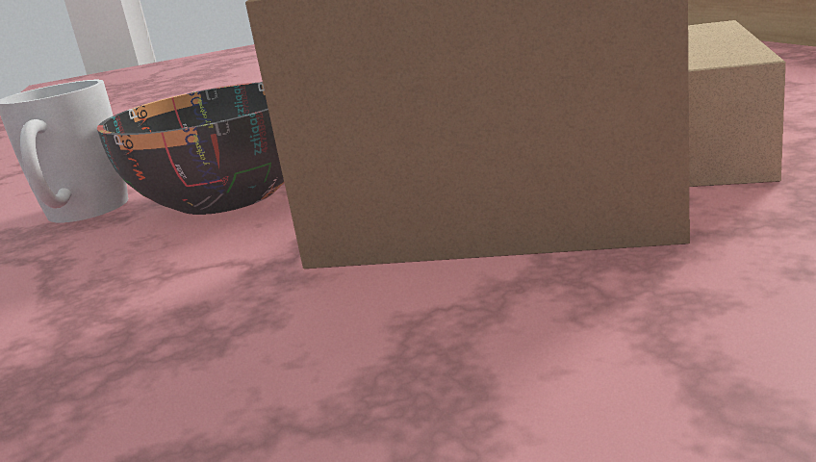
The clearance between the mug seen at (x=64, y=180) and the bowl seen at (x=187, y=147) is 0.008 meters.
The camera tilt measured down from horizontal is 21°.
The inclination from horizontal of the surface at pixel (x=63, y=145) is 87°.
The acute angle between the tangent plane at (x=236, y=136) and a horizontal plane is 86°.
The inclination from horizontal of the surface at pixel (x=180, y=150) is 85°.
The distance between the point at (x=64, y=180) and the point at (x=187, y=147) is 0.143 meters.
